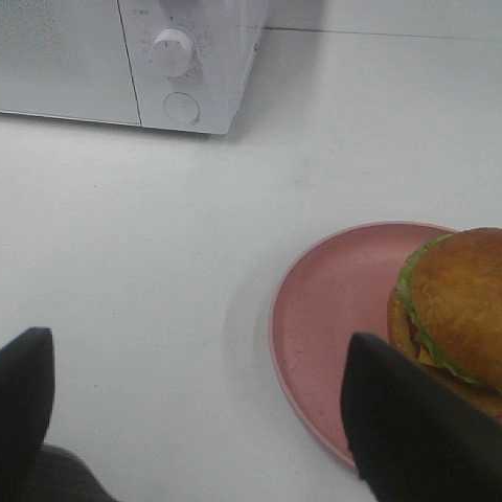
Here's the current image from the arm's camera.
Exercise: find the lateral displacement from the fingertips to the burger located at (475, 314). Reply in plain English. About 14.8 centimeters right, I think.
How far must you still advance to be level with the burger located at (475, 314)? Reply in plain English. Around 14.2 centimeters forward.
